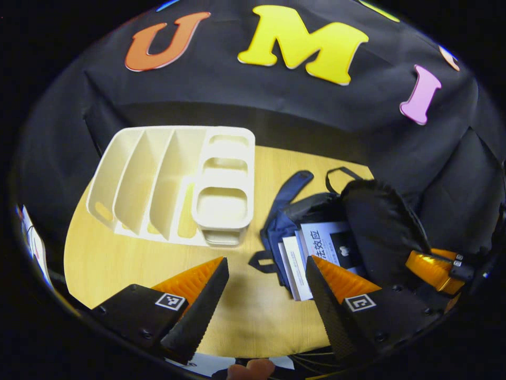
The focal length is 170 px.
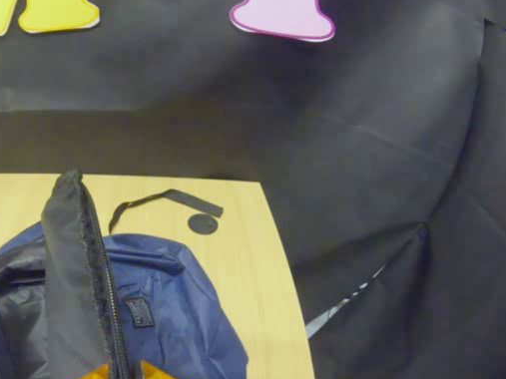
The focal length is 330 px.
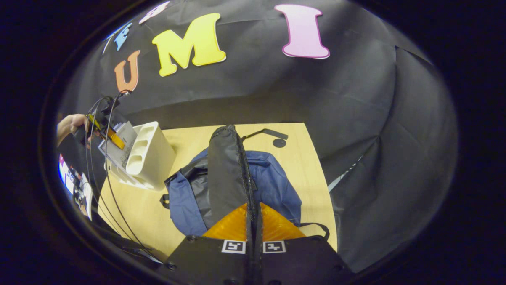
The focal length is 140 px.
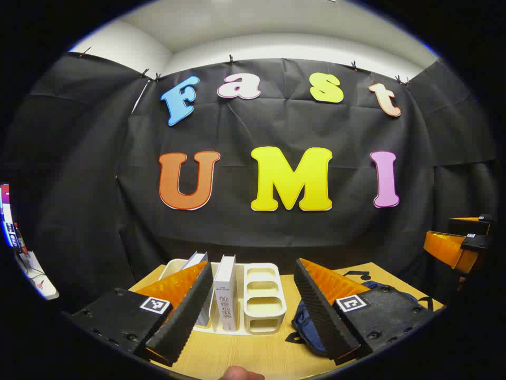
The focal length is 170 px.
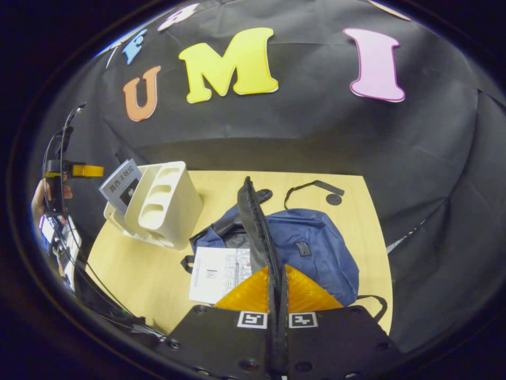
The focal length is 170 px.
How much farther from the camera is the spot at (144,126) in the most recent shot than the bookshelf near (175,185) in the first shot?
28.4cm.
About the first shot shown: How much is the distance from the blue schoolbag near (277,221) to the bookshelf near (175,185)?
Roughly 27.5cm.
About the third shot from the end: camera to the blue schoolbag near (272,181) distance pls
Roughly 37.6cm.
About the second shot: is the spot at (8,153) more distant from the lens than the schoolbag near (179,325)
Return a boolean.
True
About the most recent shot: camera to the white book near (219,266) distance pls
Roughly 35.0cm.
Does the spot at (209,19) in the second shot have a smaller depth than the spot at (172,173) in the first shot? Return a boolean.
False
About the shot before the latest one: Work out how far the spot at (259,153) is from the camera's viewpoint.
Roughly 68.7cm.
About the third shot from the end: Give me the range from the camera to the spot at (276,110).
Roughly 59.2cm.
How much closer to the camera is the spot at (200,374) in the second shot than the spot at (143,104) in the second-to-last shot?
40.4cm.
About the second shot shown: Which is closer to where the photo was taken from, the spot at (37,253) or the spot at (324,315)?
The spot at (37,253).
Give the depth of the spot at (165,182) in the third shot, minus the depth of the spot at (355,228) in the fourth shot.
-27.0cm.
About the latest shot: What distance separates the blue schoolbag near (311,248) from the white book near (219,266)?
Roughly 22.7cm.
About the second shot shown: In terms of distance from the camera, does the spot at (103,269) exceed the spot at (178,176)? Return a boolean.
False
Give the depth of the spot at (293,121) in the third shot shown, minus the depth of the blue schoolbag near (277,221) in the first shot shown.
24.5cm.
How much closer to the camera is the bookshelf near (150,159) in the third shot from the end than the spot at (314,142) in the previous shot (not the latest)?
31.9cm.
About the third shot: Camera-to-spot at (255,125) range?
Roughly 66.7cm.
